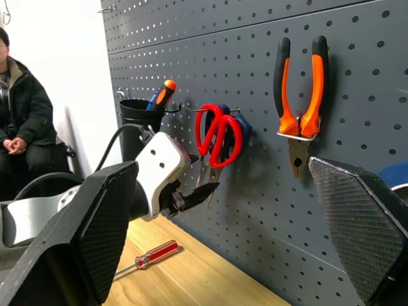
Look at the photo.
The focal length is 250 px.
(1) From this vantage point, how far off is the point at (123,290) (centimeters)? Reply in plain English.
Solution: The range from the camera to the point at (123,290) is 41.1 cm.
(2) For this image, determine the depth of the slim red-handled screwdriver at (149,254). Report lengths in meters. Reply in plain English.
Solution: Looking through the camera, the slim red-handled screwdriver at (149,254) is about 0.469 m away.
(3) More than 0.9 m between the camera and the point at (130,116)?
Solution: No
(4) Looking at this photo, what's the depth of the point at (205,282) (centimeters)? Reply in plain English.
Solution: From the lens, the point at (205,282) is about 42.3 cm away.
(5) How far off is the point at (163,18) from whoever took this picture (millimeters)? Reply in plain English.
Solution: Along the camera's viewing axis, the point at (163,18) is 461 mm out.
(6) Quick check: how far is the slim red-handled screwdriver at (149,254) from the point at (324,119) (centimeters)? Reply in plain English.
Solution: Going straight from the slim red-handled screwdriver at (149,254) to the point at (324,119) covers 38.0 cm.
